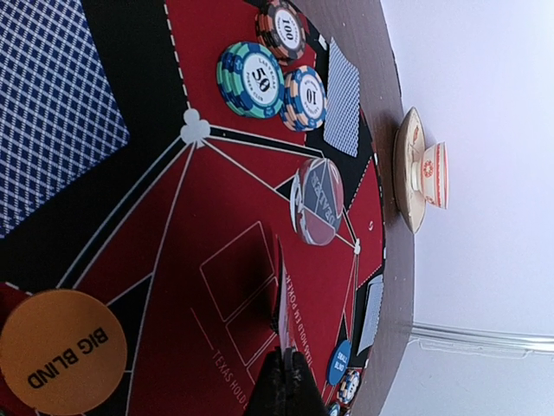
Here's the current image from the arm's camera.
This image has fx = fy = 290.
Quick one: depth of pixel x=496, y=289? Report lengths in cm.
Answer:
53.5
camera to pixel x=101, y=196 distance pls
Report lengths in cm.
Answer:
8.8
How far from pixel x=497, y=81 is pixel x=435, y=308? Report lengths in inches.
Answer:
22.0
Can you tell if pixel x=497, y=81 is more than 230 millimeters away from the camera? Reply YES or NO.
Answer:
YES
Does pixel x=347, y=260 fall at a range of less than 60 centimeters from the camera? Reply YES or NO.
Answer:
YES
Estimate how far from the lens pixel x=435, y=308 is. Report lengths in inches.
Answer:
25.9
